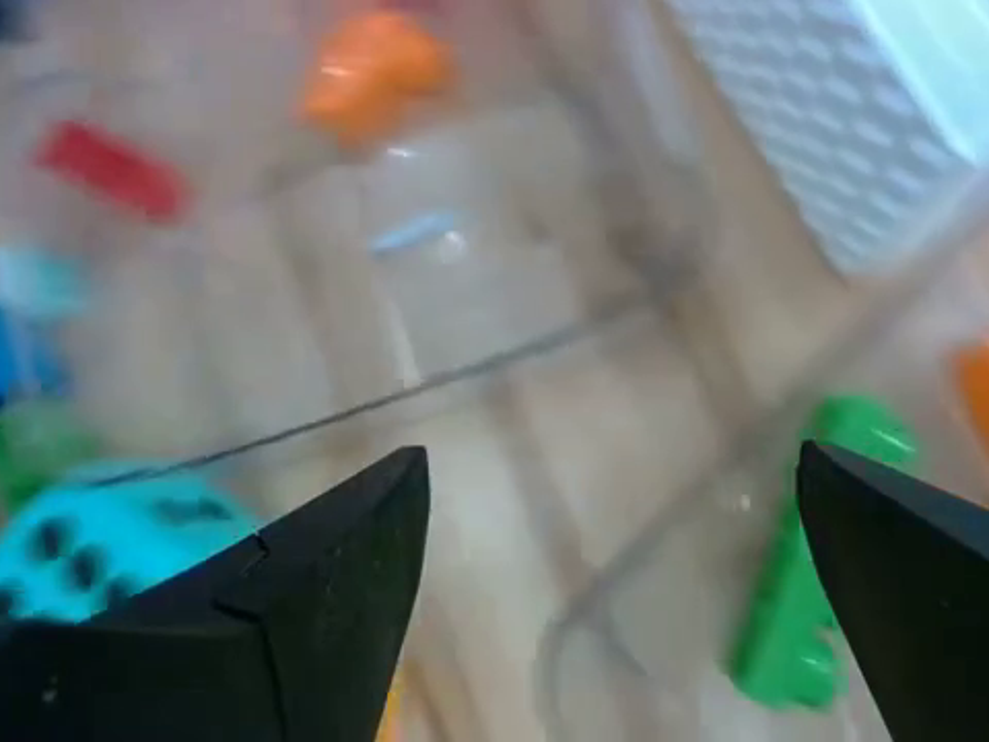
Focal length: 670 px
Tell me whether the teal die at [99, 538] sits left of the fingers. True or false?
true
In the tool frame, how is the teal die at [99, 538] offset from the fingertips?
left: 18.7 centimeters, down: 9.3 centimeters and forward: 11.7 centimeters
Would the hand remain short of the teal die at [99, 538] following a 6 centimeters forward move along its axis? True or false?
true
